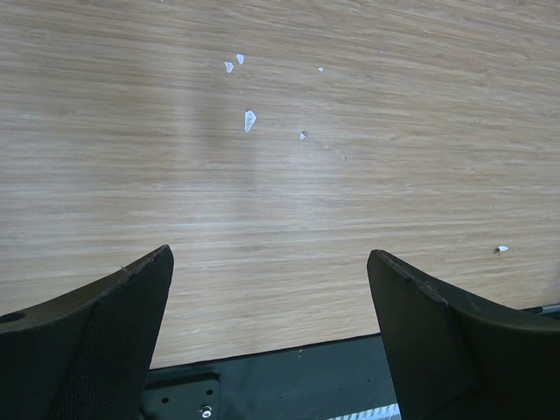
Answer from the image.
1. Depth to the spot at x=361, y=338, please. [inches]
Approximately 15.0 in
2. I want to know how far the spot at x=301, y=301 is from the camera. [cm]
Approximately 33.8 cm
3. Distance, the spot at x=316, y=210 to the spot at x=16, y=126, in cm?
Approximately 23.0 cm
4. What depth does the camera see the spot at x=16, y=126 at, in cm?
Approximately 22.0 cm
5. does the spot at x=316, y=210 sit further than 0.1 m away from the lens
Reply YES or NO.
YES
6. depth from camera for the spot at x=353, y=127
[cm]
Approximately 29.9 cm
